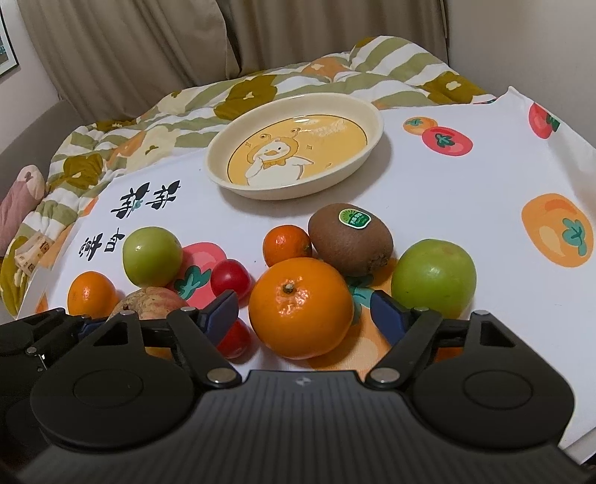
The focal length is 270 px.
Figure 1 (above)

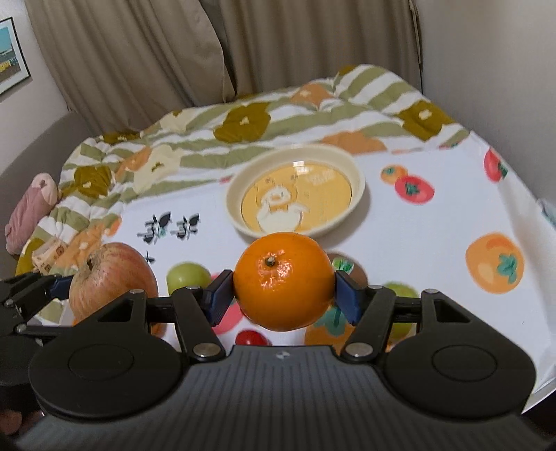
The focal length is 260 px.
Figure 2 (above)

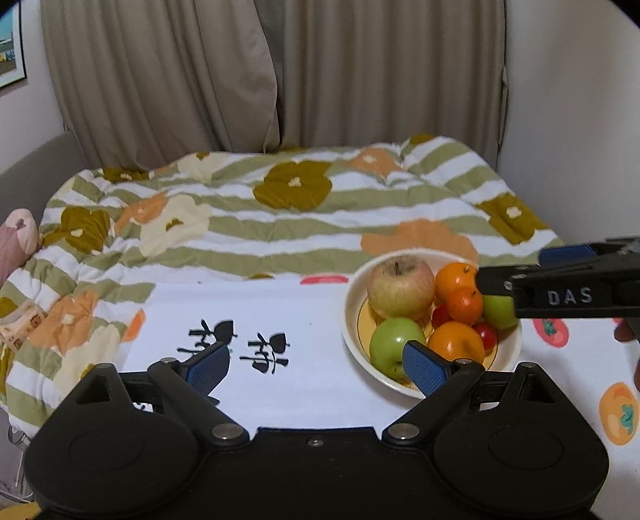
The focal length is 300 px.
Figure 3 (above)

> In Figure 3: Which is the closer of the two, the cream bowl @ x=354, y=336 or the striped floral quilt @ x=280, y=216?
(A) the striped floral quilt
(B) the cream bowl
(B) the cream bowl
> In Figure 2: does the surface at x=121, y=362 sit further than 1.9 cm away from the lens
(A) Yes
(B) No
(A) Yes
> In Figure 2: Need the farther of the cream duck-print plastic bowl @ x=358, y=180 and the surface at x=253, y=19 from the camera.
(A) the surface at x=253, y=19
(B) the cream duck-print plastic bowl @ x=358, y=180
(A) the surface at x=253, y=19
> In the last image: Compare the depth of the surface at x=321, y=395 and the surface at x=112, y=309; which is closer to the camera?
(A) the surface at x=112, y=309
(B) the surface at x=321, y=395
(B) the surface at x=321, y=395
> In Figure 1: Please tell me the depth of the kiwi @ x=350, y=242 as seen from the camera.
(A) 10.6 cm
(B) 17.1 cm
(B) 17.1 cm
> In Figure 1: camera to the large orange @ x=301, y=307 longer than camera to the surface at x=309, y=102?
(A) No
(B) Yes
(A) No
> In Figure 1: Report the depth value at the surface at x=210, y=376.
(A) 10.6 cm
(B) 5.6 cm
(B) 5.6 cm
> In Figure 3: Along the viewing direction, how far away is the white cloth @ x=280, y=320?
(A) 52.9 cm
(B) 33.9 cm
(B) 33.9 cm
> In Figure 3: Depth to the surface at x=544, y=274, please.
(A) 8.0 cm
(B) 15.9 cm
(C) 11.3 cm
(C) 11.3 cm
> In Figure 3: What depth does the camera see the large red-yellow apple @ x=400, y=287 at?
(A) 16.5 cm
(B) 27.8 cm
(B) 27.8 cm
